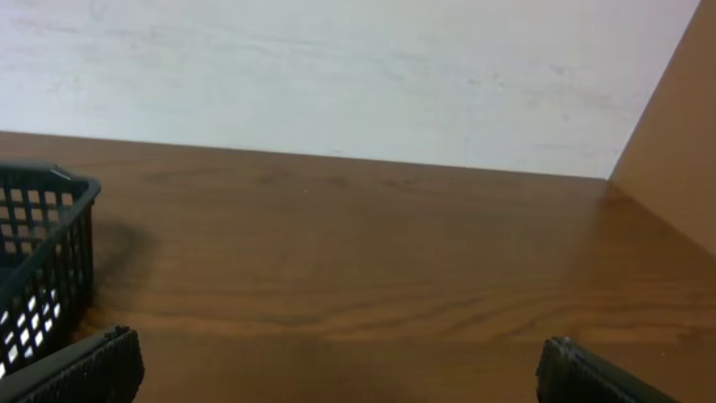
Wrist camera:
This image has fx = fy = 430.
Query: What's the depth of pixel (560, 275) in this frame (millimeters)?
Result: 442
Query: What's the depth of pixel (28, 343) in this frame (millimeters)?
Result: 228
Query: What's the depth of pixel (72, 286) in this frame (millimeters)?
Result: 288
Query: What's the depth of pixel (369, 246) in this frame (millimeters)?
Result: 439
